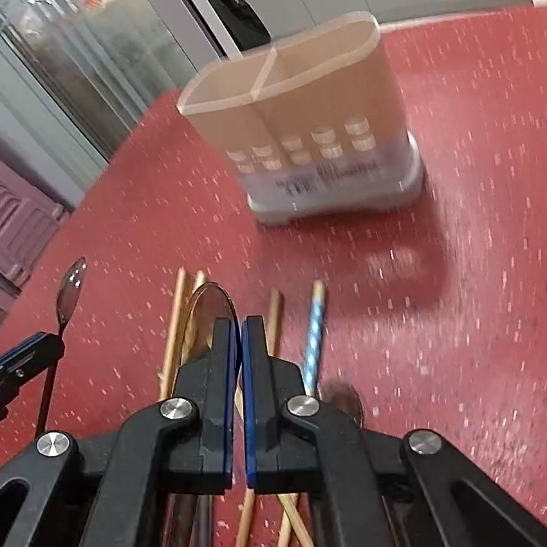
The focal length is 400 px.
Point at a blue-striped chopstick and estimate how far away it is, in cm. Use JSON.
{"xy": [315, 325], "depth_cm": 25.7}
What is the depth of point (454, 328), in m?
0.208
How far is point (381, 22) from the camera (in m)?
1.769
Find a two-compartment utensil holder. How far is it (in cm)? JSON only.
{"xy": [309, 100], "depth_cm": 24.0}
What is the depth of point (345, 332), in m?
0.249
